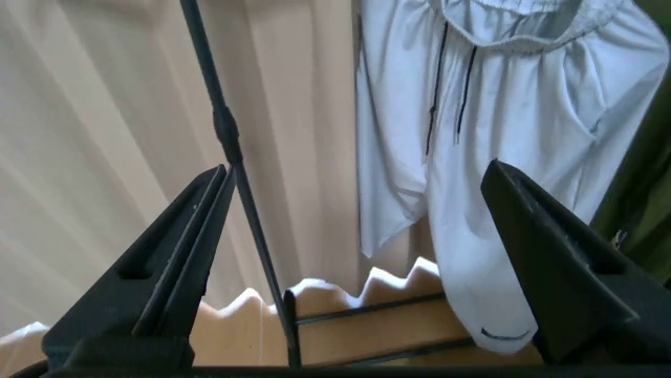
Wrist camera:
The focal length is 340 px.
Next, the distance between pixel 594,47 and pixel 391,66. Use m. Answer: 0.291
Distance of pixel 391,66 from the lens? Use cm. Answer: 59.3
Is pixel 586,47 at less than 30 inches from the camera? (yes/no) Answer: Yes
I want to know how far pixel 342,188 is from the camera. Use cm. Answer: 82.1
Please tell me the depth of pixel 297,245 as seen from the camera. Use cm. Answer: 110.2
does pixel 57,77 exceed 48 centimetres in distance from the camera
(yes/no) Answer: Yes
